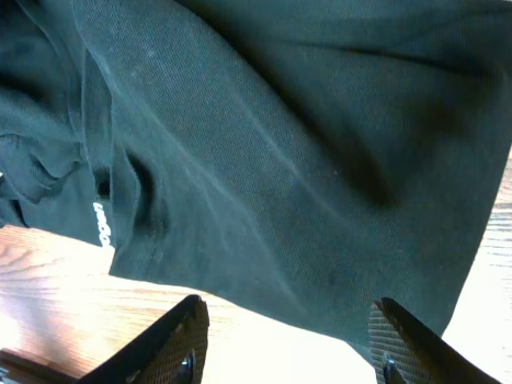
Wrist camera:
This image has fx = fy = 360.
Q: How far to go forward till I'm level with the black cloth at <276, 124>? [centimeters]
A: 6.8 cm
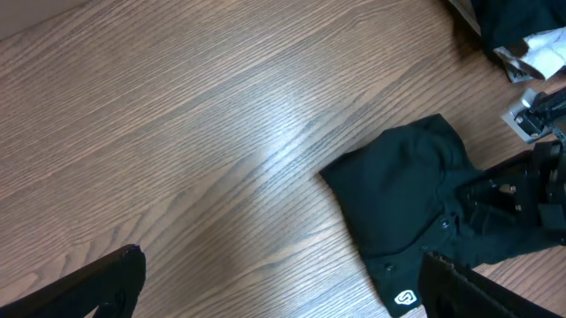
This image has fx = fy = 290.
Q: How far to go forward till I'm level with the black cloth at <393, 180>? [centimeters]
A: 20.9 cm
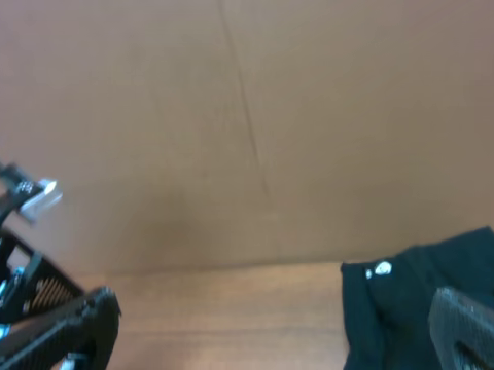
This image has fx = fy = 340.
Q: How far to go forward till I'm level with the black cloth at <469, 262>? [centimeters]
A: 29.4 cm
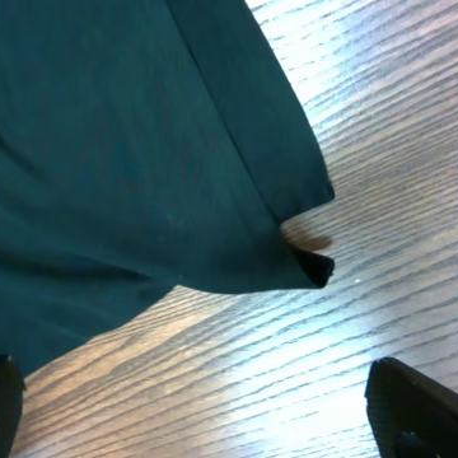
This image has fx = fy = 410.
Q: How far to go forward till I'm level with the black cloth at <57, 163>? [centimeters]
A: 18.4 cm
